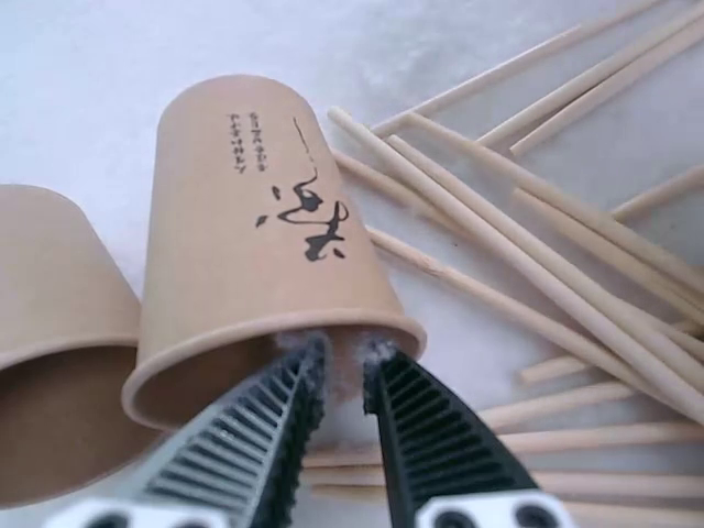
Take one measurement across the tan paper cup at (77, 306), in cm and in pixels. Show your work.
Real size: about 9.0 cm
Edges: (77, 207), (77, 486)
Apparent size = 486 - 207 = 279 px
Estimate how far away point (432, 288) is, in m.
0.145
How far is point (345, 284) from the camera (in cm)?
11.3
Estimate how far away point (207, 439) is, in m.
0.105
